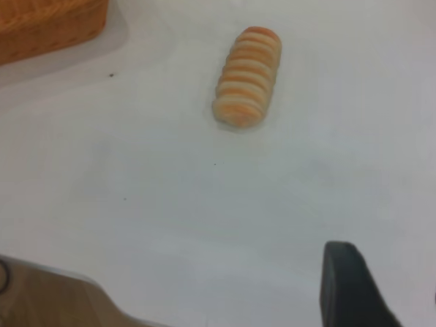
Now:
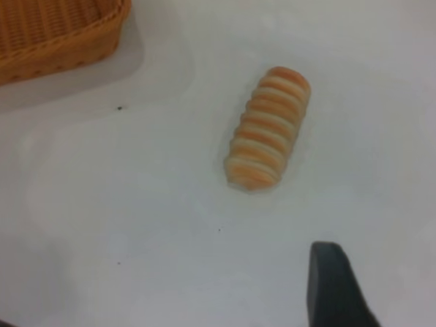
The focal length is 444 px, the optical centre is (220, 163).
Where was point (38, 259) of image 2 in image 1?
[48, 202]
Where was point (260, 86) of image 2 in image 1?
[236, 42]
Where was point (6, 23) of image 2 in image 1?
[3, 14]
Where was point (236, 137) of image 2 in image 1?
[221, 82]
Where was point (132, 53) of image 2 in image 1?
[118, 32]
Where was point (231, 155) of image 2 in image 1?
[218, 97]
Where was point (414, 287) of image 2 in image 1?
[398, 194]
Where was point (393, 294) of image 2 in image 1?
[381, 201]
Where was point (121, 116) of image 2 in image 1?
[113, 81]
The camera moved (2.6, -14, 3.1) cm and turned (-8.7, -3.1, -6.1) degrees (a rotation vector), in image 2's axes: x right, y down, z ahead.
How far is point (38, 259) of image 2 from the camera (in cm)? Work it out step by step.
Match in image 1: (48, 202)
Lens distortion: small
Corrected for the turn = (48, 202) rotated by (8.7, 3.1, 6.1) degrees = (75, 118)
Shift in y = 118 − 259 = -141 px
Pixels from centre = 118 − 163 = -45 px
Depth = (focal length × move down − pixels from centre × move ahead) ÷ shift = (444 × (-14) − (-45) × 3.1) ÷ (-141) = (-6216 − (-139.5)) ÷ (-141) = -6076.5 ÷ (-141) = 43.1 cm
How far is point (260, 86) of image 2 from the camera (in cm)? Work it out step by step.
Match in image 1: (236, 42)
Lens distortion: small
Corrected for the turn = (236, 42) rotated by (8.7, 3.1, 6.1) degrees = (279, -31)
Shift in y = -31 − 86 = -117 px
Pixels from centre = -31 − 163 = -194 px
Depth = (focal length × move down − pixels from centre × move ahead) ÷ shift = (444 × (-14) − (-194) × 3.1) ÷ (-117) = (-6216 − (-601.4)) ÷ (-117) = -5614.6 ÷ (-117) = 48.0 cm
